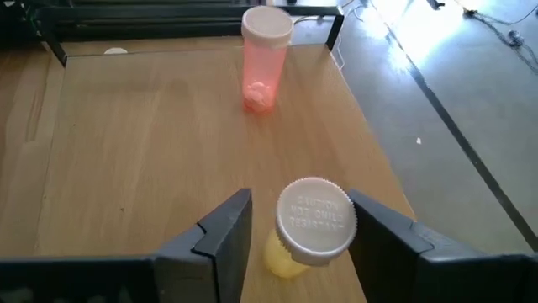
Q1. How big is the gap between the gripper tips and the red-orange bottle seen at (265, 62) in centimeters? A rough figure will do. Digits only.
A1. 8

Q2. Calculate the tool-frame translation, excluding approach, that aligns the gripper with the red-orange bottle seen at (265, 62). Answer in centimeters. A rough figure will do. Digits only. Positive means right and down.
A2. (-2, -5)

